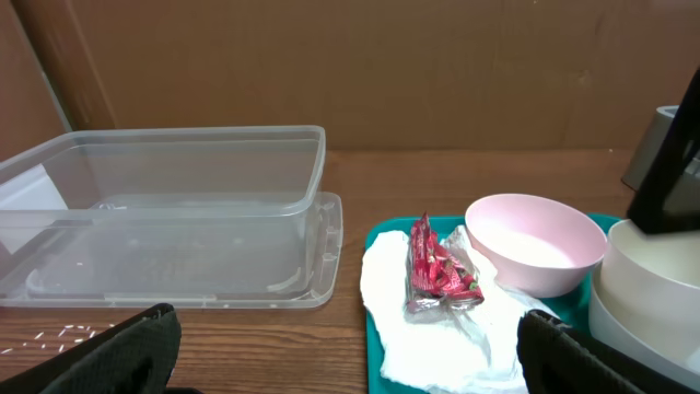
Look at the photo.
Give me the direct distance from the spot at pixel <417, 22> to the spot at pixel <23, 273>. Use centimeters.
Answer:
54.8
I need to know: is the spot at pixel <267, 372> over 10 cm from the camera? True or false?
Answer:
true
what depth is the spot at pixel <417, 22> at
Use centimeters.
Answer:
51.2
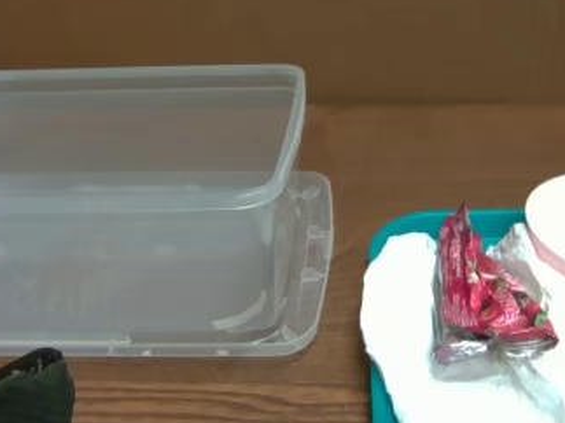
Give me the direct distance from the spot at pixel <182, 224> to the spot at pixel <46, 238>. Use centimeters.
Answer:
7.4
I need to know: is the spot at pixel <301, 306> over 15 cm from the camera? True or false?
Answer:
true
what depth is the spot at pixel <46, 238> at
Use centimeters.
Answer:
30.3
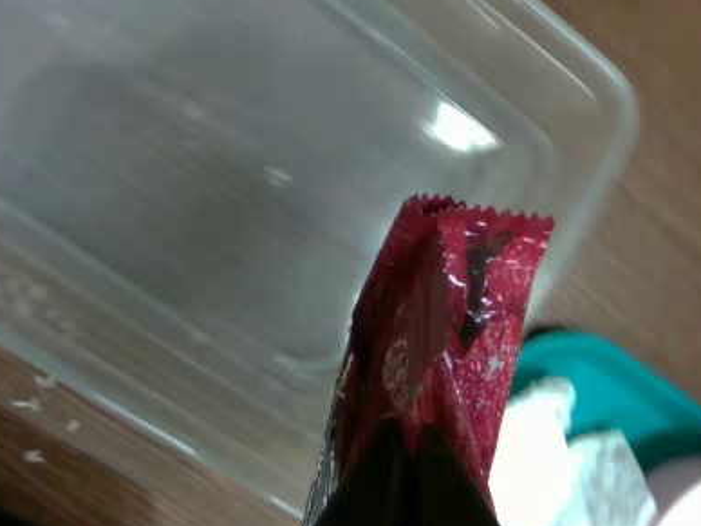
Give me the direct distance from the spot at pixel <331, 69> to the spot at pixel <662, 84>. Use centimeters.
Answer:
18.0
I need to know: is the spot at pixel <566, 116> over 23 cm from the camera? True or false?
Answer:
true
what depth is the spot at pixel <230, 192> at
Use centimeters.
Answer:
28.3
